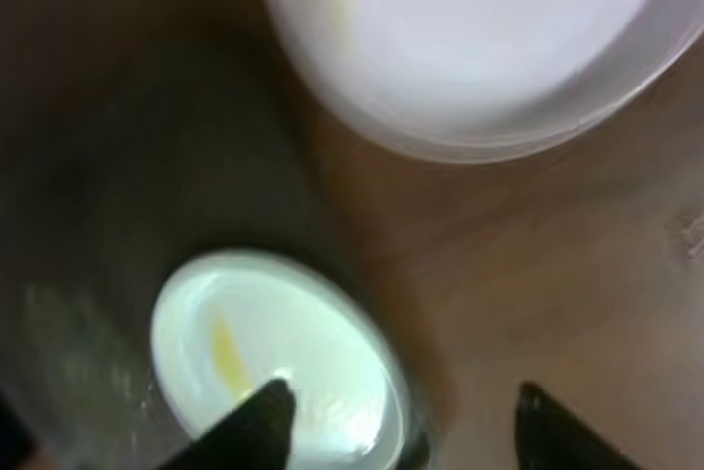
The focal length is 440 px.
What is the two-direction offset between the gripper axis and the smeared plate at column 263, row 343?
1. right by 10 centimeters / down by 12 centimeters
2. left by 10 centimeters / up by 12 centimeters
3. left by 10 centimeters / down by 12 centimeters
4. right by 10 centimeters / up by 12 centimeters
3.

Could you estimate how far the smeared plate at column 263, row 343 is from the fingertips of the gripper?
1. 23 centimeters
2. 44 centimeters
1.

